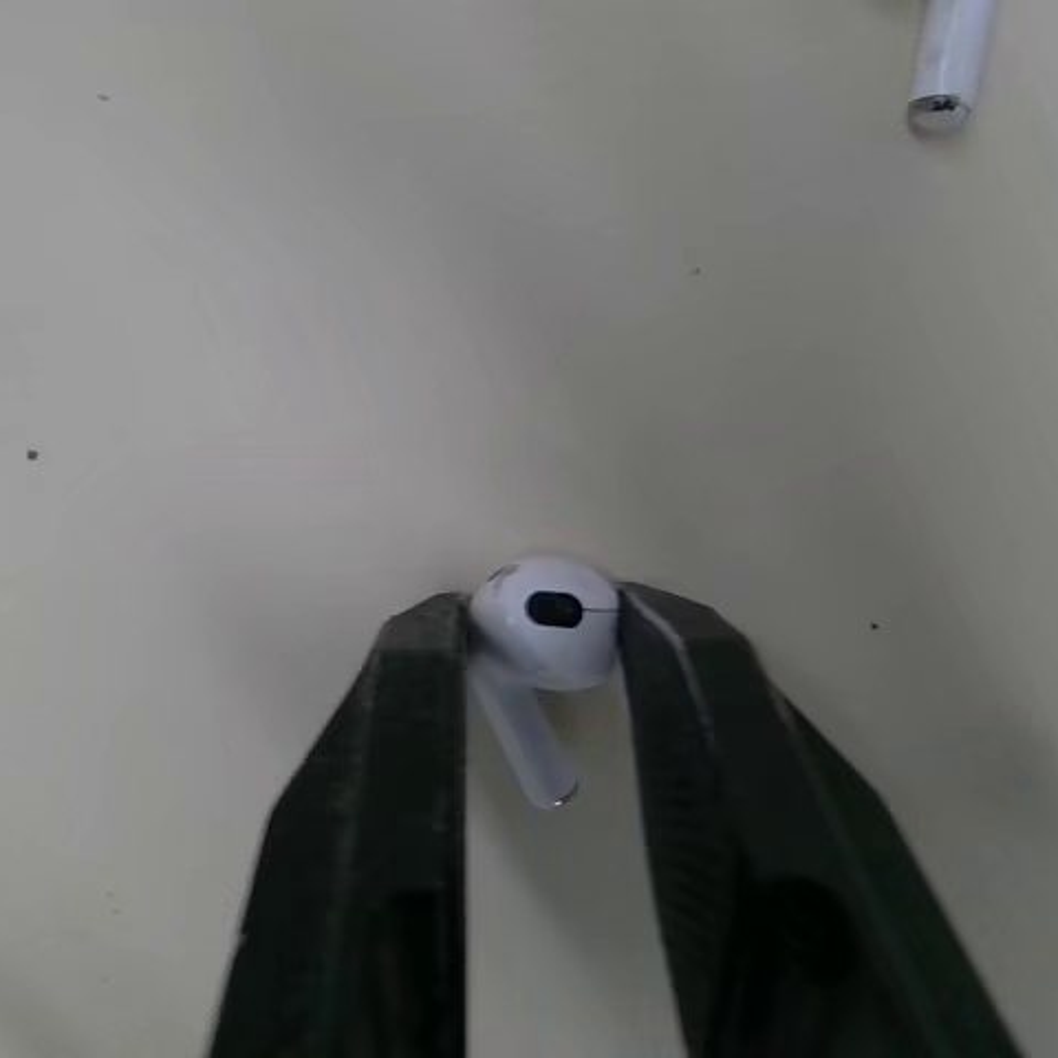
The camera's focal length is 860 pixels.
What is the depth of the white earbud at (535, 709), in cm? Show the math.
Physical span: about 2.8 cm
Endpoints: (528, 795), (548, 556)
Span in pixels = sqrt((548 - 528)^2 + (795 - 556)^2) = 240 px
Distance from the camera = focal length * physical span / span in pixels = 860 * 2.8 / 240 = 10.0 cm
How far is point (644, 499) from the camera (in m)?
0.103
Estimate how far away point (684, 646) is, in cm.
7.9
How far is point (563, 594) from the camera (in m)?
0.096
